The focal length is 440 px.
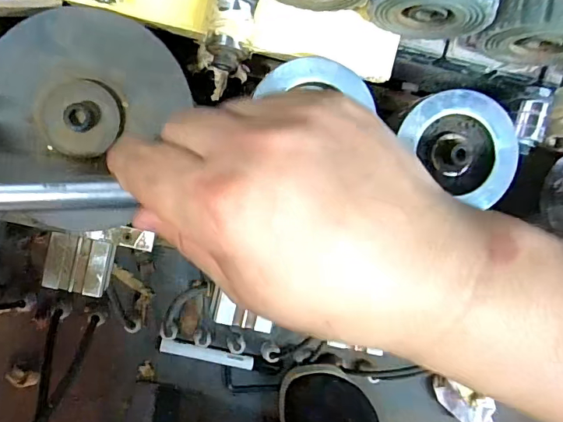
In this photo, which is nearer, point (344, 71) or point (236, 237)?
point (236, 237)

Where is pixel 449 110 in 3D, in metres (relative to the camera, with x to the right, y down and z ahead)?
(0.094, -0.058, 0.276)

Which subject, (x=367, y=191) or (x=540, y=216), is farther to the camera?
(x=540, y=216)

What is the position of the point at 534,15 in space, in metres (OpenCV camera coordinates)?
(0.116, -0.092, 0.233)

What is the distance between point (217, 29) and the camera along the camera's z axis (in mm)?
227

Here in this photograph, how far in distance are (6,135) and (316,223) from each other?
0.18m

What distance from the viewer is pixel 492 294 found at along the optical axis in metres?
0.15

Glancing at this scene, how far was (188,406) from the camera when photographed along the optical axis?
0.50 m

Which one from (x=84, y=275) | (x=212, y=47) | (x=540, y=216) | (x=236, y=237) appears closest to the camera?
(x=236, y=237)

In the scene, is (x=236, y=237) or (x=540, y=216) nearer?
(x=236, y=237)

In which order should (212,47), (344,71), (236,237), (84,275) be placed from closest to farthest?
(236,237) → (212,47) → (344,71) → (84,275)

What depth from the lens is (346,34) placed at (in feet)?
0.93

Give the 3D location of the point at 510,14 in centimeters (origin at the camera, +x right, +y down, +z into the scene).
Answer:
(11.0, -9.7, 24.2)

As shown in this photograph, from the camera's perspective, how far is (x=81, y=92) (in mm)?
227

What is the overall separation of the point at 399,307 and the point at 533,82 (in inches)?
9.19

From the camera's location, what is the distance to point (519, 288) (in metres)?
0.15

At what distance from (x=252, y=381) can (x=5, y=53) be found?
1.372ft

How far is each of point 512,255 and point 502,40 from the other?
0.500 ft

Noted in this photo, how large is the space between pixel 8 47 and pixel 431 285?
0.775 ft

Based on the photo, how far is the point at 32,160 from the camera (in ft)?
0.73

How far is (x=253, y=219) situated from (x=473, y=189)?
186mm

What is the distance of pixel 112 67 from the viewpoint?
0.760 ft

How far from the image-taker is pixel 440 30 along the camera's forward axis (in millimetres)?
254
